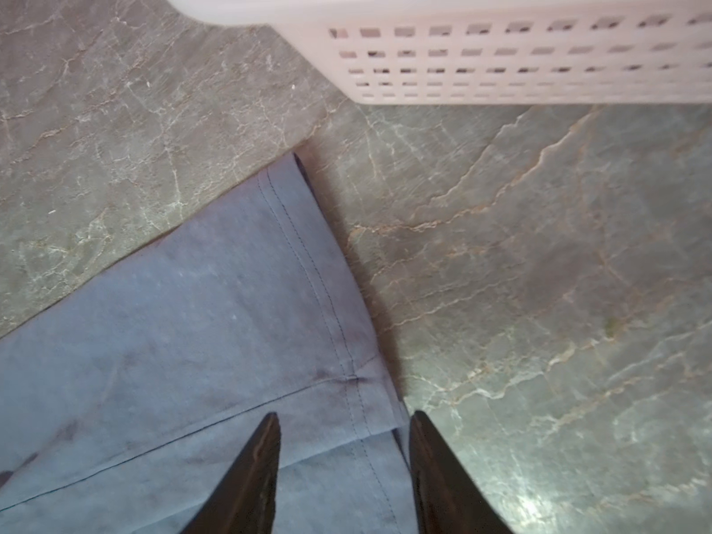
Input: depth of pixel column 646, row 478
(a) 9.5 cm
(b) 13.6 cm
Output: b
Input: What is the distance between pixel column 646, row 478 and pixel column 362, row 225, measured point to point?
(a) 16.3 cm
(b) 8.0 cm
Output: a
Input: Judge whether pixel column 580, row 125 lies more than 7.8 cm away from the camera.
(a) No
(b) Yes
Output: b
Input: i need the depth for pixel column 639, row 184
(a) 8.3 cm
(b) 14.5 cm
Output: b
